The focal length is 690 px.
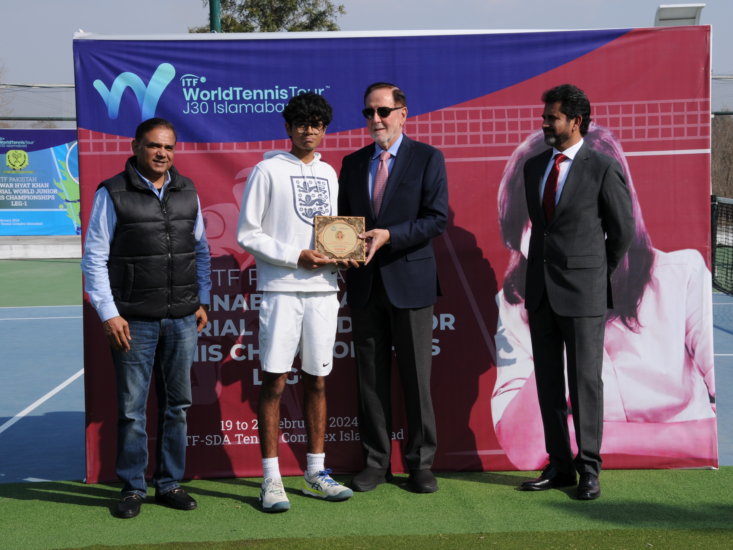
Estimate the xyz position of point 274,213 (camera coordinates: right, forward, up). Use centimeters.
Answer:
(-46, 349, 31)

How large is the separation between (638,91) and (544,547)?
8.40ft

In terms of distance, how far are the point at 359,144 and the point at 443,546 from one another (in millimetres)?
2217

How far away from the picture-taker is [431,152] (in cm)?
364

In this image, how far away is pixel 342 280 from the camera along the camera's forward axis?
13.4 ft

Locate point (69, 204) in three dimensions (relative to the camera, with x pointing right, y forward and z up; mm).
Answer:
(-8059, 18959, 1900)

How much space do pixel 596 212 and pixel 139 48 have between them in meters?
2.66

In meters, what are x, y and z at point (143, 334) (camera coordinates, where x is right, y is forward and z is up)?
(-1.10, 3.43, -0.29)

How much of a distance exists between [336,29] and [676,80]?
623 inches

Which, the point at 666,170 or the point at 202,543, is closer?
the point at 202,543

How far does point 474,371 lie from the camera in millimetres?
4087

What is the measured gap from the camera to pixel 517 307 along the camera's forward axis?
13.4 feet

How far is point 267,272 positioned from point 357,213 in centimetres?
57

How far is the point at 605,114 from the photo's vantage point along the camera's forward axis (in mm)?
3976

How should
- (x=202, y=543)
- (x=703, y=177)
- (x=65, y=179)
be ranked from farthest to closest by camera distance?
1. (x=65, y=179)
2. (x=703, y=177)
3. (x=202, y=543)

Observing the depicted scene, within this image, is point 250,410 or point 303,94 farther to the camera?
point 250,410

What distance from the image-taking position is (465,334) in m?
4.09

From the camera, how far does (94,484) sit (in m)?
4.00

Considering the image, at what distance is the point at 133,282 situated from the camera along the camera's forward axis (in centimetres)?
338

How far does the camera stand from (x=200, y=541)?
3.16 meters

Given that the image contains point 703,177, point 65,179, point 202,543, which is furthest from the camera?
point 65,179

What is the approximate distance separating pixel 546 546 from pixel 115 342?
7.23 feet

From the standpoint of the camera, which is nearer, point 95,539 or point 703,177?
point 95,539
